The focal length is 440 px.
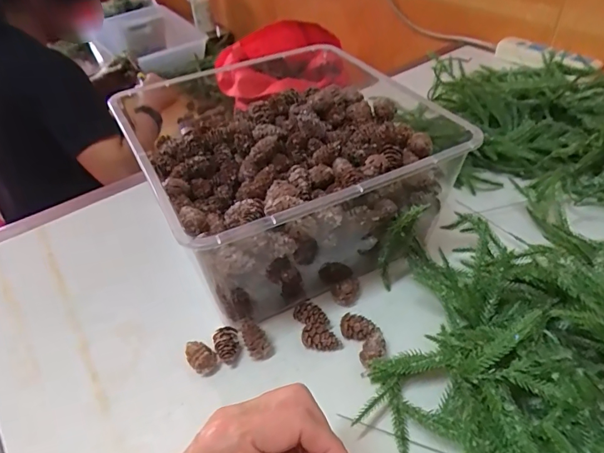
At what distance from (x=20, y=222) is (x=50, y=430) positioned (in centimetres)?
31.0

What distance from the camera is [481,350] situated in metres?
0.329

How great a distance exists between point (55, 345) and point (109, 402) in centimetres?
9.3

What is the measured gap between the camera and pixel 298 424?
0.246 m

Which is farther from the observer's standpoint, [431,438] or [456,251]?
[456,251]

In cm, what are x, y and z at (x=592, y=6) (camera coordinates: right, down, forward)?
(51.4, -38.8, 78.5)

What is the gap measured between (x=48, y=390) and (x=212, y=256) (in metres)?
0.192

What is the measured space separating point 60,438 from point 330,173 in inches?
12.93

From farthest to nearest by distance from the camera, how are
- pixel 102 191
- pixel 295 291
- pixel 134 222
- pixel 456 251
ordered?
pixel 102 191
pixel 134 222
pixel 456 251
pixel 295 291

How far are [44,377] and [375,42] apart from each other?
1.033 meters

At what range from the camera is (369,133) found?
0.471 m

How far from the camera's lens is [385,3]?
106.8 cm

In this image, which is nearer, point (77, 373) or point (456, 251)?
point (77, 373)

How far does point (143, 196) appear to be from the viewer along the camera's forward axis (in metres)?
0.588

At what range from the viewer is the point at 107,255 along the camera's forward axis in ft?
1.704

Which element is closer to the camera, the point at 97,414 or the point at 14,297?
the point at 97,414

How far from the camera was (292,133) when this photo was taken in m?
0.490

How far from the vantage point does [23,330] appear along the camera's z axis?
44.3 centimetres

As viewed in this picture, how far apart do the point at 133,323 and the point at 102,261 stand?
0.352 ft

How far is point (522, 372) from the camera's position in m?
0.320

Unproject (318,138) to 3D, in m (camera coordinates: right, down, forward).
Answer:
(0.018, -0.095, 0.481)

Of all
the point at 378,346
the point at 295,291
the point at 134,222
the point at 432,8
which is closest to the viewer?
the point at 378,346

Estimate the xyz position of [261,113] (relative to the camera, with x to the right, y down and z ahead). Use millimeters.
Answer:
(-48, -132, 522)
